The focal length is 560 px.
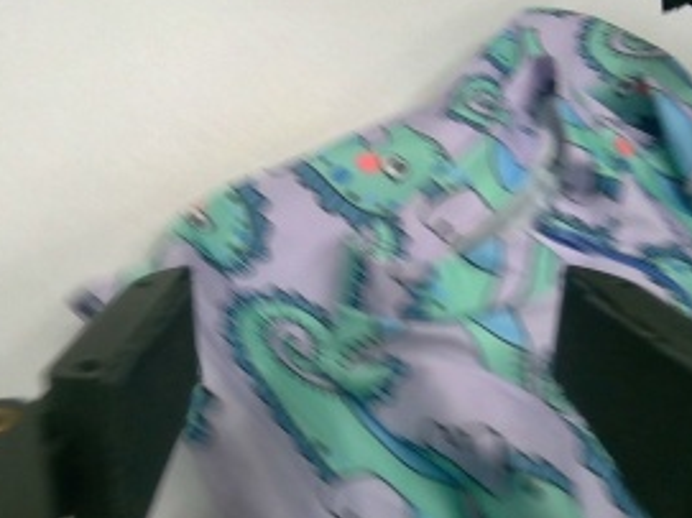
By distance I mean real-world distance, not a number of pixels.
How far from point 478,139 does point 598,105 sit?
7.7cm

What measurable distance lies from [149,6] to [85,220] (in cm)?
13.8

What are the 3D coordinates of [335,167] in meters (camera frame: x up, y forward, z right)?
(0.035, 0.215, -0.004)

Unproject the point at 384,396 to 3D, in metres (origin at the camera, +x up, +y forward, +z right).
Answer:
(-0.041, 0.166, 0.011)

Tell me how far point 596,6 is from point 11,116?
366 millimetres

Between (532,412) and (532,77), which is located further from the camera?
(532,77)

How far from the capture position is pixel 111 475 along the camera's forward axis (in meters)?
0.069

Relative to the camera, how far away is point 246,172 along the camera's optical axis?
8.22 inches

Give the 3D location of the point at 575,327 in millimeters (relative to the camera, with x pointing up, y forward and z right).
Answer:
(-12, 94, 38)

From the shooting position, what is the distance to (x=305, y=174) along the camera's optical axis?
209 mm

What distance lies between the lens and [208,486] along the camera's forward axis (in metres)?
0.140

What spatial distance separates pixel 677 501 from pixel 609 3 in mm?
404

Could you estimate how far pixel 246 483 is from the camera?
139 millimetres

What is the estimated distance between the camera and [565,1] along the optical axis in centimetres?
37.7

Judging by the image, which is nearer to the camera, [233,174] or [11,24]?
[233,174]

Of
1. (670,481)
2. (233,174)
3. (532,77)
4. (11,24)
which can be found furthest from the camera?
(532,77)

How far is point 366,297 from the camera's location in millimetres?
184

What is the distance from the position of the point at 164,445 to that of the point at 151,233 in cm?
11.2

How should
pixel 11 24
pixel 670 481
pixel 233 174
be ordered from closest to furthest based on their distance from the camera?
pixel 670 481 → pixel 233 174 → pixel 11 24

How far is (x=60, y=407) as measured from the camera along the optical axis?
0.221 feet

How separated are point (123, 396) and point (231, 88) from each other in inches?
7.64

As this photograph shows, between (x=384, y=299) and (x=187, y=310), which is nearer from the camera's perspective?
(x=187, y=310)

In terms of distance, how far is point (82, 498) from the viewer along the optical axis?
0.227ft
